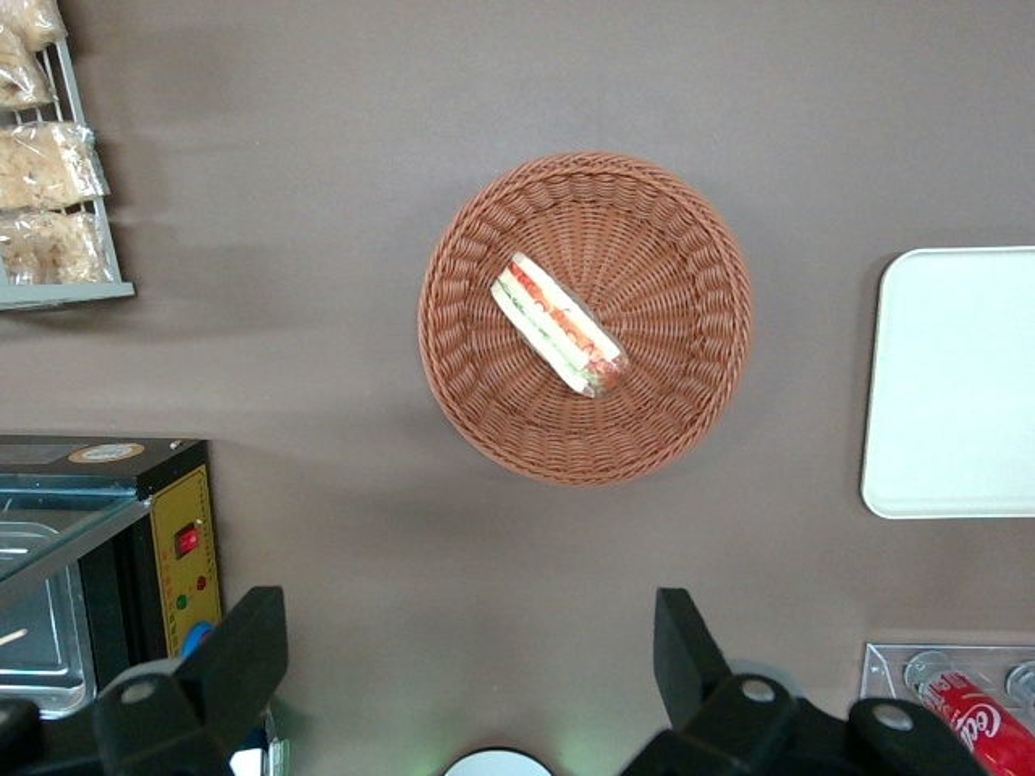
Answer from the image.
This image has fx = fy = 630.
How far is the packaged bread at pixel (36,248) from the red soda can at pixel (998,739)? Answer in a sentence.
distance from the packaged bread at pixel (36,248) to the red soda can at pixel (998,739) is roughly 97.4 cm
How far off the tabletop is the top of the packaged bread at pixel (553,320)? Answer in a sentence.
The top of the packaged bread at pixel (553,320) is 12.8 cm above the tabletop.
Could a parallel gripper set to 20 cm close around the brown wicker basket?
no
